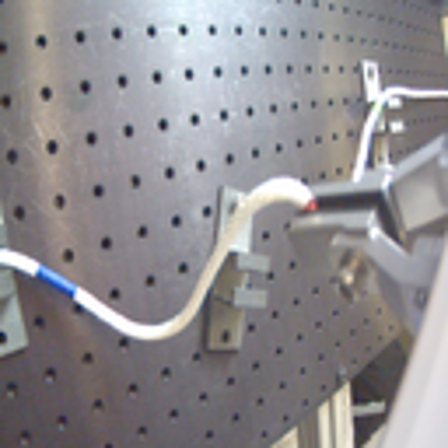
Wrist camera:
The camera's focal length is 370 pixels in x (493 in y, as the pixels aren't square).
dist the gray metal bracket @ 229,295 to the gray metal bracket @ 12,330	5.7 inches.
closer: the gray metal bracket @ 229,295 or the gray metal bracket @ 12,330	The gray metal bracket @ 12,330.
